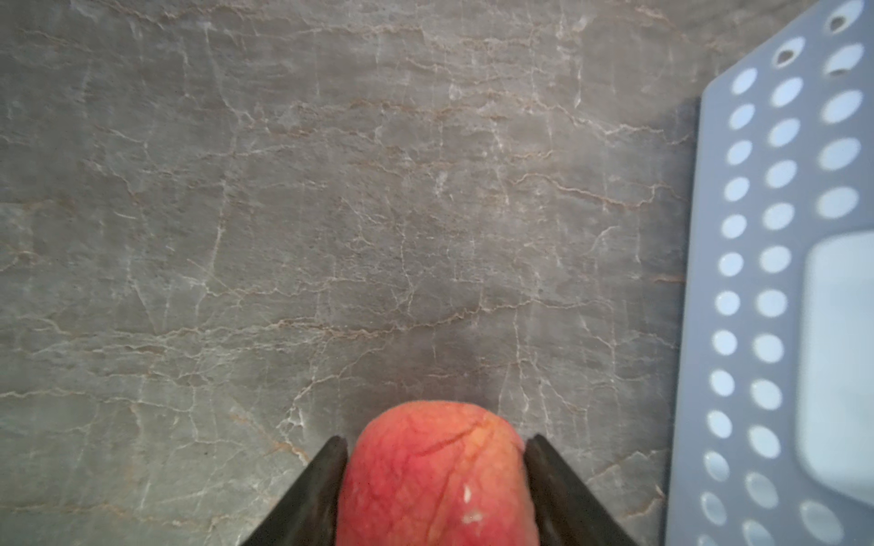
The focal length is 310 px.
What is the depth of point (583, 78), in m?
0.146
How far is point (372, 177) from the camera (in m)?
0.130
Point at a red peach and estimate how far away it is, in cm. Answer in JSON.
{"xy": [435, 482], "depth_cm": 7.7}
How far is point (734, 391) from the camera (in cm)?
11.3
